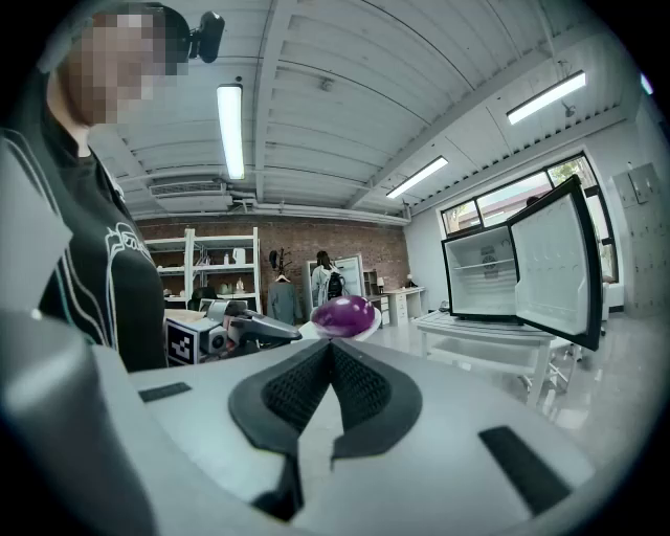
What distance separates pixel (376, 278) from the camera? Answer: 370.1 cm
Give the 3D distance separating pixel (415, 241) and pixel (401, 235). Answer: 49.1 cm
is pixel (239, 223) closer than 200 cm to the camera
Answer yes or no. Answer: no
